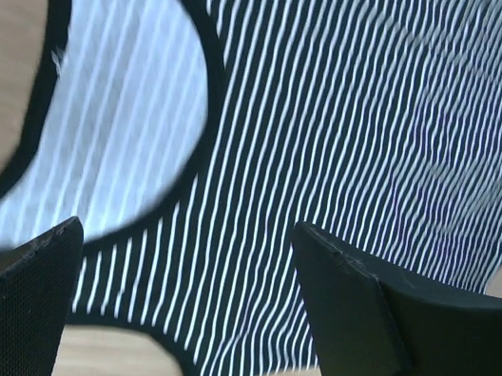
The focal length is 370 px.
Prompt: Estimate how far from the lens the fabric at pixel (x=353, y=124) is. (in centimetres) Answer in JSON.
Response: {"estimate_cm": 29.7}

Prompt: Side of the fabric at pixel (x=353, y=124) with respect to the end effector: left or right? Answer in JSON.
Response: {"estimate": "right"}

